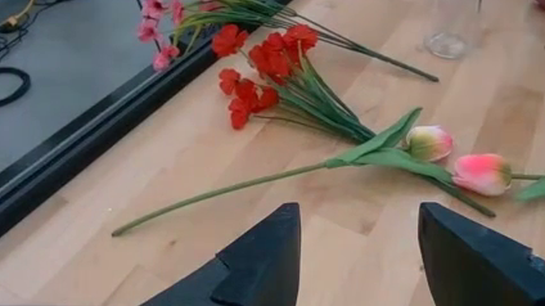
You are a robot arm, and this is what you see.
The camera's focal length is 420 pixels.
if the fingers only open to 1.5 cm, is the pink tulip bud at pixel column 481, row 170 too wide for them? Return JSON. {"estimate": true}
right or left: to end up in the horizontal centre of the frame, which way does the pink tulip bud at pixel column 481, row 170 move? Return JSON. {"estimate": "left"}
